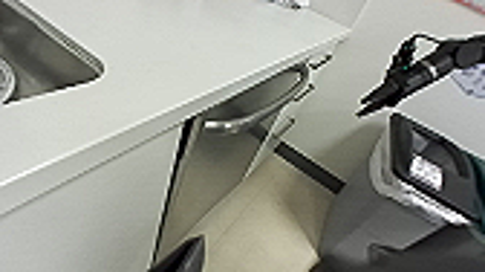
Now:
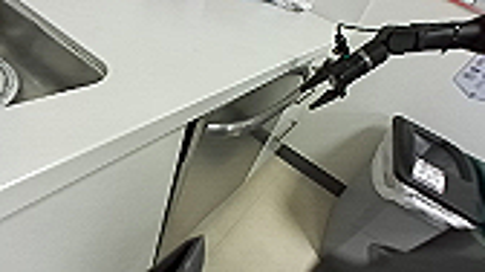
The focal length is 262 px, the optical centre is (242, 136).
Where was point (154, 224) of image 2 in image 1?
[153, 221]
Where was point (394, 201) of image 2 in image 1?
[391, 198]
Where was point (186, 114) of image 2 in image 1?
[184, 111]
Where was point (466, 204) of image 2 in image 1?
[463, 201]
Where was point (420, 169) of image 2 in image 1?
[417, 166]
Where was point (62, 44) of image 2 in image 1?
[57, 42]
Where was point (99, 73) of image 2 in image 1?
[94, 70]
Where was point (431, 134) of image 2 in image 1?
[429, 131]
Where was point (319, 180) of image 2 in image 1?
[316, 178]
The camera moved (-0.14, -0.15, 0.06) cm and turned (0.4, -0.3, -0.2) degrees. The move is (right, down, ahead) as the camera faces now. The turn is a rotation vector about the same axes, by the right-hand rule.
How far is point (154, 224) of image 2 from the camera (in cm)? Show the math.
Same point in image 1: (153, 221)
Lens distortion: small
Corrected for the turn = (153, 221) rotated by (-0.4, 0.3, 0.2) degrees = (154, 223)
Shift in y = 223 - 224 = -1 px, too small to triangulate
Depth ~ 66.2 cm
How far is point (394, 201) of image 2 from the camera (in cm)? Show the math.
Same point in image 1: (391, 198)
Lens distortion: small
Corrected for the turn = (391, 198) rotated by (-0.4, 0.3, 0.2) degrees = (393, 201)
Shift in x = 393 - 394 = -1 px, too small to triangulate
Depth ~ 89.7 cm
